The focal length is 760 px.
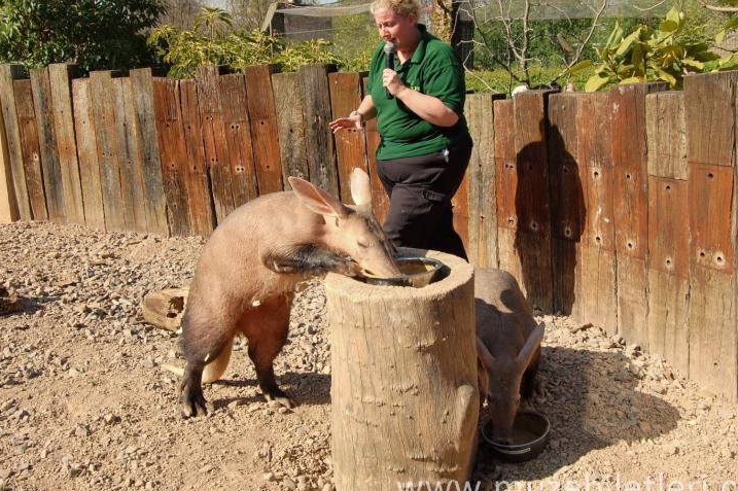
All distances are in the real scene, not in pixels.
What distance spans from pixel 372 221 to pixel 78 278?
13.2 ft

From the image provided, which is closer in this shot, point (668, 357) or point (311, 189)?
point (311, 189)

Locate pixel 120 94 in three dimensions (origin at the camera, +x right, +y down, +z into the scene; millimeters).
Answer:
(-2659, -1623, 8174)

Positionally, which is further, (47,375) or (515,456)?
(47,375)

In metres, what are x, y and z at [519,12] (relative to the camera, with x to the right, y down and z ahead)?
(2.18, -3.38, 10.96)

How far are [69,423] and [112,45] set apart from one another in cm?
699

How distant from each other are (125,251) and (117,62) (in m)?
3.53

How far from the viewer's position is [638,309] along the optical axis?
16.5 feet

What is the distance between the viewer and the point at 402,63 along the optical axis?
197 inches

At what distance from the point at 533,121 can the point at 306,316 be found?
2342 millimetres

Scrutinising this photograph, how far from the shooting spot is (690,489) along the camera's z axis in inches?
145

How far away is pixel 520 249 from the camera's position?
5846mm

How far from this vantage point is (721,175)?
167 inches

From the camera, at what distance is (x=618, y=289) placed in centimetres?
519

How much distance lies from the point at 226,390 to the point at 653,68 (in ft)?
12.4

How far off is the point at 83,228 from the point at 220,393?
4694mm

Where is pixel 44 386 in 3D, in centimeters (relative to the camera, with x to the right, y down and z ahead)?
(-209, 91, 494)

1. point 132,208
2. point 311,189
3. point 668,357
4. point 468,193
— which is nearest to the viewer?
point 311,189

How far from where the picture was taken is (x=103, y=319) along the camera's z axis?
6.04 metres

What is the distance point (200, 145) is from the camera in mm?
7791

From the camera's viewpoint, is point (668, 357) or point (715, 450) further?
point (668, 357)

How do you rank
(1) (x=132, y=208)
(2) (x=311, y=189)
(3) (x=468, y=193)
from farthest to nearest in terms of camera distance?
(1) (x=132, y=208) > (3) (x=468, y=193) > (2) (x=311, y=189)

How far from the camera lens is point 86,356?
17.7 ft
